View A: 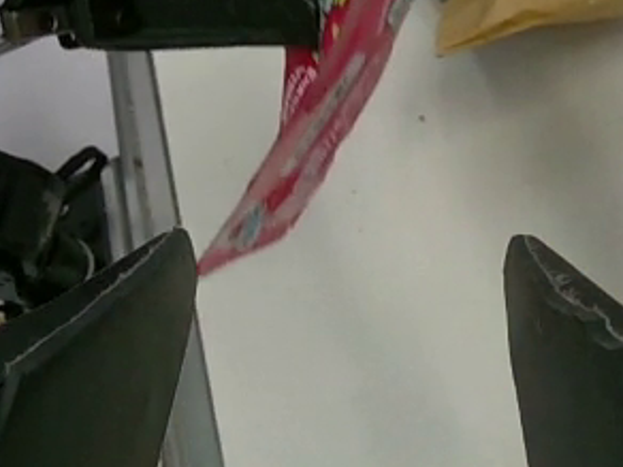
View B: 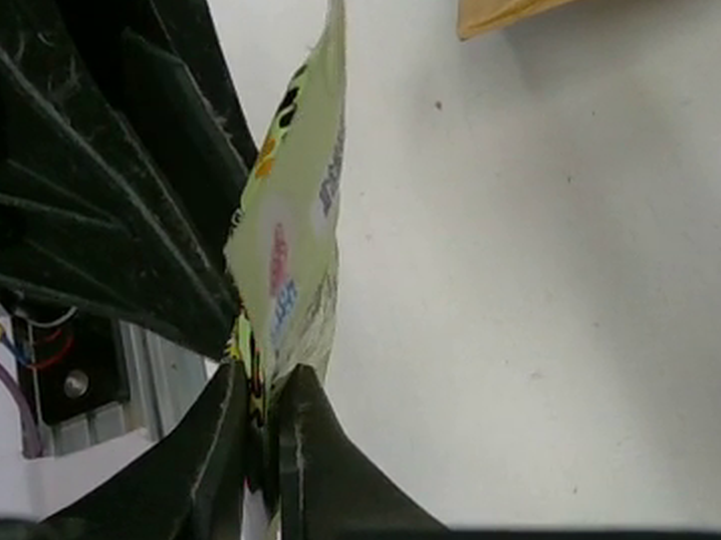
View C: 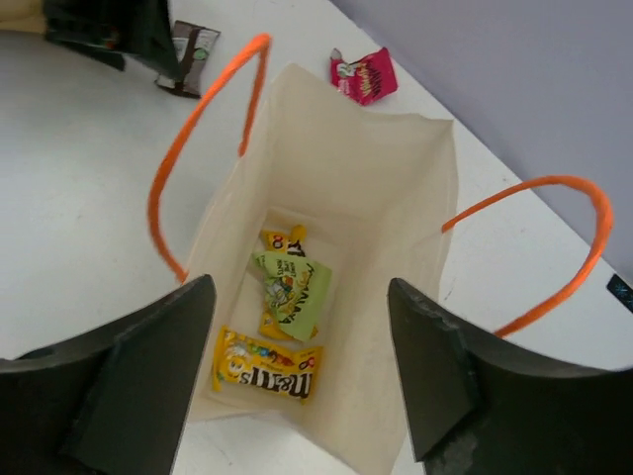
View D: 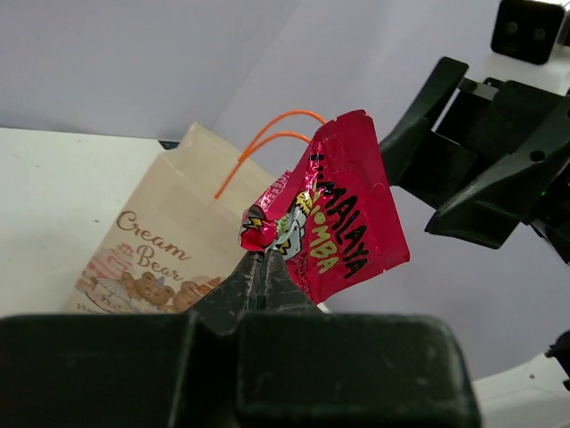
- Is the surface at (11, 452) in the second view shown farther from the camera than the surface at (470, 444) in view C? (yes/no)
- Yes.
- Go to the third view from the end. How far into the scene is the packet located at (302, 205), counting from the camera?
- 5.3 in.
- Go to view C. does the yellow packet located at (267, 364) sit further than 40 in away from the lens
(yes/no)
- No.
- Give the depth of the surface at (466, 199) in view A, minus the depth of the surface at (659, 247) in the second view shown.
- 5.2 in.
